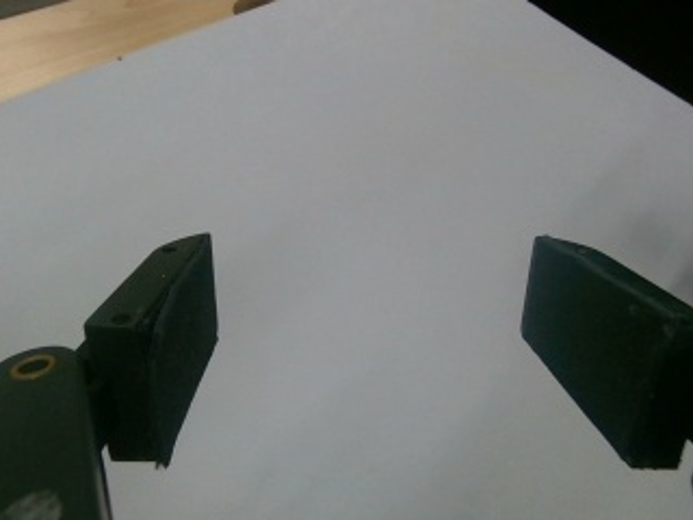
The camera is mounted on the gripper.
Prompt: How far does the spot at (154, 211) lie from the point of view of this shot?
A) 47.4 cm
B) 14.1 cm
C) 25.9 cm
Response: C) 25.9 cm

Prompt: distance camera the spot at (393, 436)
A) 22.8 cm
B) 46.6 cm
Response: A) 22.8 cm

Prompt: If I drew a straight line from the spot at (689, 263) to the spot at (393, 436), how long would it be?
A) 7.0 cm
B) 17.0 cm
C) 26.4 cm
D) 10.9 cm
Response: C) 26.4 cm

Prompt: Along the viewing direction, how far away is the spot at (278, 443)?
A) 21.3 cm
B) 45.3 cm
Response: A) 21.3 cm

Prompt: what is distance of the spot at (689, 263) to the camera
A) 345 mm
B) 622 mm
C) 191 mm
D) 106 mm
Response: A) 345 mm

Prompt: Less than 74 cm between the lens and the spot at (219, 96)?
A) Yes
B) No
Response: A) Yes

